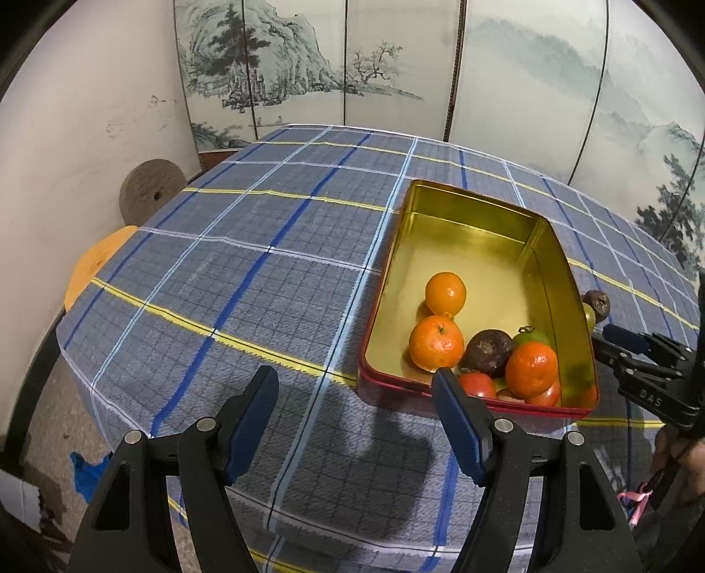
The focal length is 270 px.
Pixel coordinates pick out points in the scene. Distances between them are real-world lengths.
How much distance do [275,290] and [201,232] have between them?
154 millimetres

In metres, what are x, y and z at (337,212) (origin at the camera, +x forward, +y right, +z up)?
(0.317, -0.019, 0.104)

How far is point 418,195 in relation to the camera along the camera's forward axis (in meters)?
0.290

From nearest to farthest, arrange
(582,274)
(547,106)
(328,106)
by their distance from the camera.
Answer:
(582,274)
(547,106)
(328,106)

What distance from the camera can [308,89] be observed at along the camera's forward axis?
3.041 feet

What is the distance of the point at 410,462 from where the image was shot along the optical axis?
0.149 metres

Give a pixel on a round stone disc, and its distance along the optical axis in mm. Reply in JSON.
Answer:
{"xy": [150, 190], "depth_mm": 1081}

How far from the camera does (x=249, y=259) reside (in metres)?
0.264

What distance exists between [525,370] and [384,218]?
9.11 inches

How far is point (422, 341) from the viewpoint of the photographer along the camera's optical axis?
175mm

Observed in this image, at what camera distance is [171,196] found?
1.228 meters

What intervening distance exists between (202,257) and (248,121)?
1270 mm

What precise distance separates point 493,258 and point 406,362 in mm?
168

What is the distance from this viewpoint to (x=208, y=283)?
0.242 m

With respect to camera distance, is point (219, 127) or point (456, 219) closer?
point (456, 219)

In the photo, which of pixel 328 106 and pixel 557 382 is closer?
pixel 557 382

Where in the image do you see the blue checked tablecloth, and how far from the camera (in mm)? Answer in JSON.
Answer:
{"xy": [247, 273], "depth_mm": 250}

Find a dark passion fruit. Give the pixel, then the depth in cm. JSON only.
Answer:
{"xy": [487, 353], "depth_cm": 17.3}

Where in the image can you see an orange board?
[97,265]

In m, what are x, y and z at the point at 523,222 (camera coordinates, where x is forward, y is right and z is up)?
(0.271, 0.206, 0.091)

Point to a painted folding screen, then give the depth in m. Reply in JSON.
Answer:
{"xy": [353, 66], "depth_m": 0.793}

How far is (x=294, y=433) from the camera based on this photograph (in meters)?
0.161
